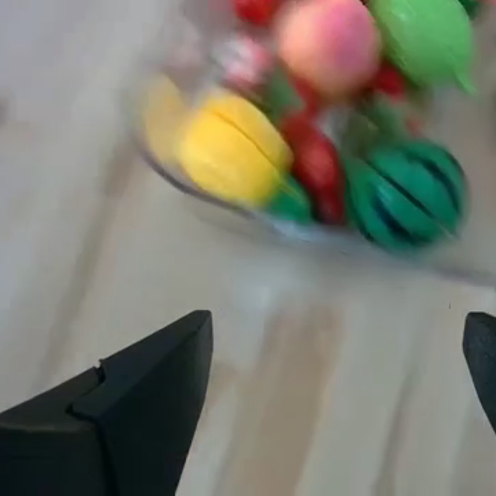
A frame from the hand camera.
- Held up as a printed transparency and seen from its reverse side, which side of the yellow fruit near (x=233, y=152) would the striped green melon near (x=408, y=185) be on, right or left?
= left
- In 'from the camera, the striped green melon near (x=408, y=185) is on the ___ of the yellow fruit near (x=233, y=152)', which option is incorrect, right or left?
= left
